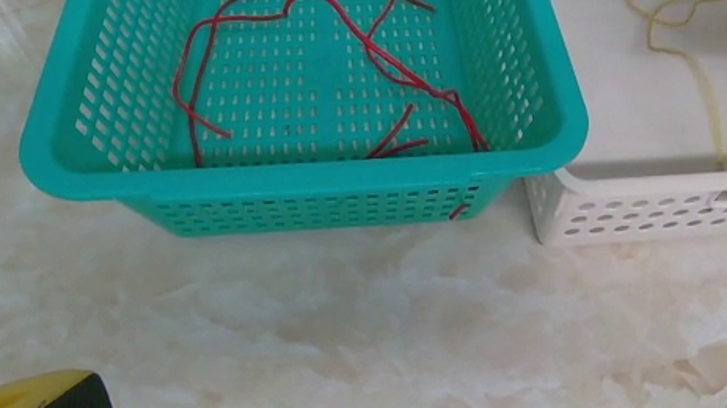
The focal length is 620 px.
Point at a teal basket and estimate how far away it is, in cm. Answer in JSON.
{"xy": [299, 211], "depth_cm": 33.3}
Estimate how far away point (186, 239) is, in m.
0.370
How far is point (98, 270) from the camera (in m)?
0.357
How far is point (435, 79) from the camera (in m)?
0.444
